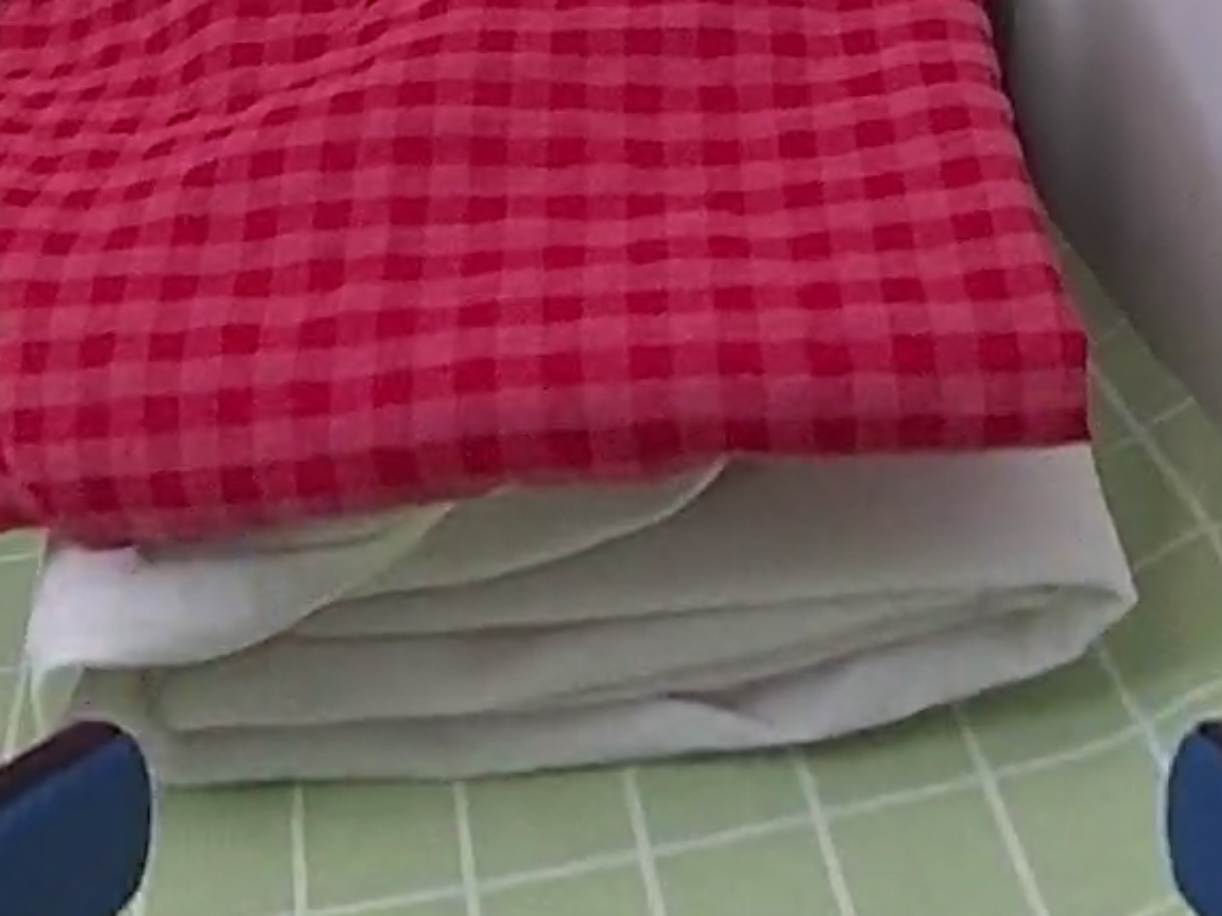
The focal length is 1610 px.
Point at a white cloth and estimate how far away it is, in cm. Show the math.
Position in the image: (799, 598)
Endpoints: (36, 681), (1123, 564)
Apparent size = sqrt((1123 - 36)^2 + (681 - 564)^2) = 1093 px
True size ≈ 22.0 cm
Distance from the camera = focal length * true size / apparent size = 1610 * 22.0 / 1093 = 32.4 cm
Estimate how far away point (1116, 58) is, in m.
0.407
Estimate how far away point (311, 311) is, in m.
0.300
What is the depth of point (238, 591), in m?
0.297
